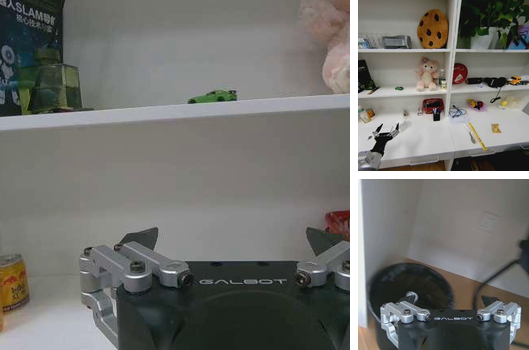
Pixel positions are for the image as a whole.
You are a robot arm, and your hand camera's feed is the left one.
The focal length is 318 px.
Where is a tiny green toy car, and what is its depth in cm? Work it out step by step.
Pixel: (211, 95)
Edges: (191, 97), (236, 94)
Span in the image = sqrt((236 - 191)**2 + (97 - 94)**2) = 45 px
Actual span ~ 7.6 cm
Depth = focal length * actual span / span in the image = 318 * 7.6 / 45 = 53.7 cm
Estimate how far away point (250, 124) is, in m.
0.662
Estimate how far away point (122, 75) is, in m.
0.657
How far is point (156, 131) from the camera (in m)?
0.669
